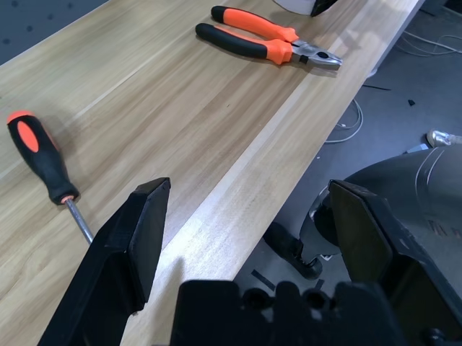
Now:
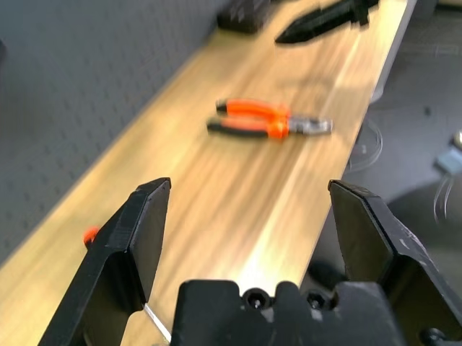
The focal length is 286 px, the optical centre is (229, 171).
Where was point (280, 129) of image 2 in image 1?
[282, 54]
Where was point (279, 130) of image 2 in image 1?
[280, 55]
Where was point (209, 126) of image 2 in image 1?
[199, 31]
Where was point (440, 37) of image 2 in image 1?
[444, 32]
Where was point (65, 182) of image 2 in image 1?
out of view
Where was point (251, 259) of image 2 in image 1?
[218, 188]
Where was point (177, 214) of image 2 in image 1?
[138, 119]
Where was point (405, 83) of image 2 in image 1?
[398, 70]
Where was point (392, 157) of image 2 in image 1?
[367, 139]
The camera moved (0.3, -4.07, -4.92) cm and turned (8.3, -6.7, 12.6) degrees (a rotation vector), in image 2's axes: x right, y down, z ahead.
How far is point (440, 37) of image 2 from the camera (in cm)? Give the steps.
Same point in image 1: (444, 32)
Lens distortion: small
Without the rotation = (444, 32) rotated by (-8.3, 6.7, -12.6) degrees = (450, 23)
Shift in y = 23 - 37 = -14 px
Pixels from centre = 23 - 171 = -148 px
Depth = (focal length · move down - pixels from centre · move ahead) / shift = (286 · (-4.07) - (-148) · (-4.92)) / (-14) = (-1164.02 - 728.16) / (-14) = -1892.18 / (-14) = 135.2 cm
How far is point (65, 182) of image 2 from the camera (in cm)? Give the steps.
Same point in image 1: out of view, so can't triangulate
Depth by eye ≈ 33.3 cm
